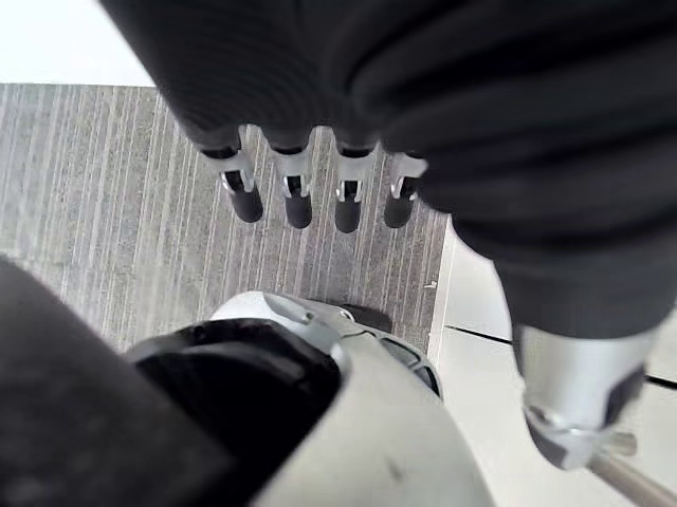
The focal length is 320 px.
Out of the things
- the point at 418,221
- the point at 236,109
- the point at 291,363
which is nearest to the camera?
the point at 236,109

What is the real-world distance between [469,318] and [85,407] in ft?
1.349

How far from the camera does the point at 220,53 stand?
63mm

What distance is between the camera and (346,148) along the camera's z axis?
0.117 m

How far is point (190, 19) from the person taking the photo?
2.24 inches

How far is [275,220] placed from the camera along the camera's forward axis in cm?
64.3

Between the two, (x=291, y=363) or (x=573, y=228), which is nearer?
(x=573, y=228)

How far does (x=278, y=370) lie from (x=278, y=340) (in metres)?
0.017

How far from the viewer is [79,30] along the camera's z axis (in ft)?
1.933

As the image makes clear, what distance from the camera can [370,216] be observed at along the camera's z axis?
2.062ft

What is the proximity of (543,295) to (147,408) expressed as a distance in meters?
0.082

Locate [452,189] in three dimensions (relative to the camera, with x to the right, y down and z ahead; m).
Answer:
(0.021, -0.015, 0.067)

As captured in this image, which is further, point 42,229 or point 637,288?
point 42,229

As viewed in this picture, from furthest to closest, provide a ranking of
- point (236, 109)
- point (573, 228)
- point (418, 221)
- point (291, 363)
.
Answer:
point (418, 221)
point (291, 363)
point (236, 109)
point (573, 228)

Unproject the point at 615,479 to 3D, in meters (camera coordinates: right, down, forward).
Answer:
(0.115, 0.094, 0.139)

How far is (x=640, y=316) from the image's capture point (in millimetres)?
67

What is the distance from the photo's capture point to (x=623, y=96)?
0.046m

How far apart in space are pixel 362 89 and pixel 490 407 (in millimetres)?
326

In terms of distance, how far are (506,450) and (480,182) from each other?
0.931 ft

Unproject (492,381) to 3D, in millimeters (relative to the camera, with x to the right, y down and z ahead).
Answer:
(140, 117, 316)

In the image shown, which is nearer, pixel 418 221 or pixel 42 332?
pixel 42 332

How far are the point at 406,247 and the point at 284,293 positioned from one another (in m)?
0.253

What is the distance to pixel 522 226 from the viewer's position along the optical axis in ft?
0.204
